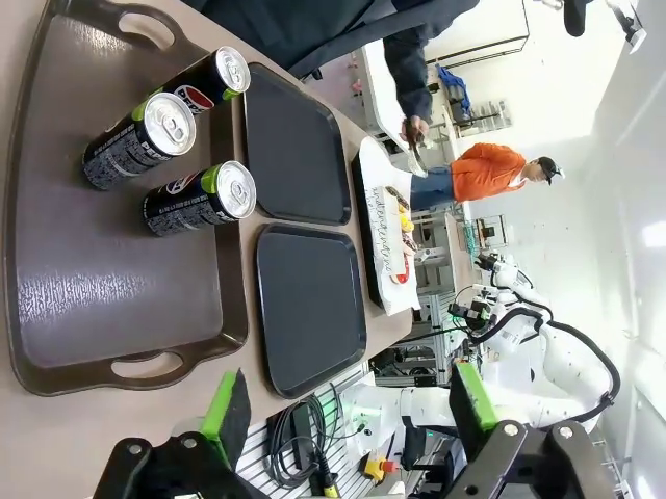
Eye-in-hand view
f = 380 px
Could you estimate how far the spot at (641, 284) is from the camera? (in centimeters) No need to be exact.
283 centimeters

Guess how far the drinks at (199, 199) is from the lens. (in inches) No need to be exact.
12 inches

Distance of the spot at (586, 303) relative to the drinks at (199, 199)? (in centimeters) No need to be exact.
446 centimeters

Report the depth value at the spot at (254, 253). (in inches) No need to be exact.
20 inches

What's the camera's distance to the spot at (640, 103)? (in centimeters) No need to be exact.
237 centimeters

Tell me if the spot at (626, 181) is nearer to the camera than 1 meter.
no

